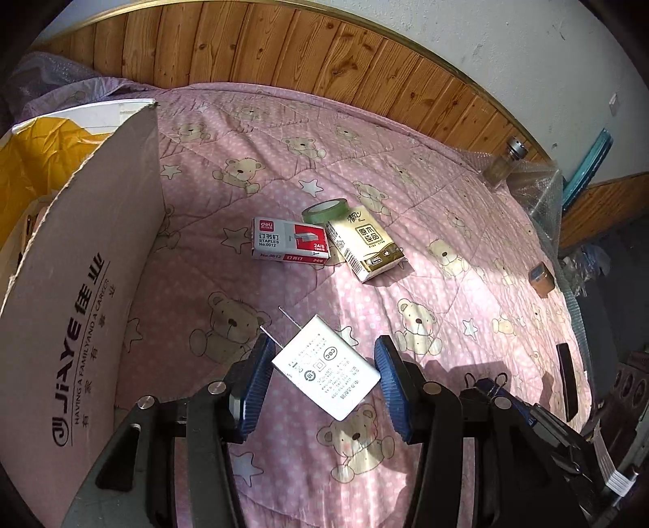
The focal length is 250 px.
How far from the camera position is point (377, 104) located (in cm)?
46.4

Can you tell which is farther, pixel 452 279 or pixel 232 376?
pixel 452 279

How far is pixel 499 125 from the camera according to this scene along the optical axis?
1.570 ft

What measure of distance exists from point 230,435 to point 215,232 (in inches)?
7.50

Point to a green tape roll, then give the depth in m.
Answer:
(326,209), 0.238 m

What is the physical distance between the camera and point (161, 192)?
0.583 ft

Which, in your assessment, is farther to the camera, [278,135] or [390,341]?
[278,135]

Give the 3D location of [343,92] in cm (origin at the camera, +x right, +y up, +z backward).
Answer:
(4.2, 39.7, -43.6)

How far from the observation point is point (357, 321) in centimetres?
21.7

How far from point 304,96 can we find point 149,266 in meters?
0.46

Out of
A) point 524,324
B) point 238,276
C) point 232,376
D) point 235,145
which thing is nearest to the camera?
point 232,376

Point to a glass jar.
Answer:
(505, 162)

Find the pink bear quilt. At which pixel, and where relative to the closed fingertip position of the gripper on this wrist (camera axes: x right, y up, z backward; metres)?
[405,162], offset (0.157, 0.252, -0.297)

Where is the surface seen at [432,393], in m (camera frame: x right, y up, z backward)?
(0.037, -0.041, -0.073)

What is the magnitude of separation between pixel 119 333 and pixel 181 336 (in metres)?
0.05

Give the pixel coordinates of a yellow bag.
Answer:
(36, 162)

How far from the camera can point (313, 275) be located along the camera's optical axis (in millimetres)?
226

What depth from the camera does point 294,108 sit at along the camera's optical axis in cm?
40.6

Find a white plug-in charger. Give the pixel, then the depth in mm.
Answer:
(324, 367), 99 mm

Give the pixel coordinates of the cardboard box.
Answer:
[81,305]

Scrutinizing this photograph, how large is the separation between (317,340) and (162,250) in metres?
0.17

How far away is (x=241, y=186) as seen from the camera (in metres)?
0.25

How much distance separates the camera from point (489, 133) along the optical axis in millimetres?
510
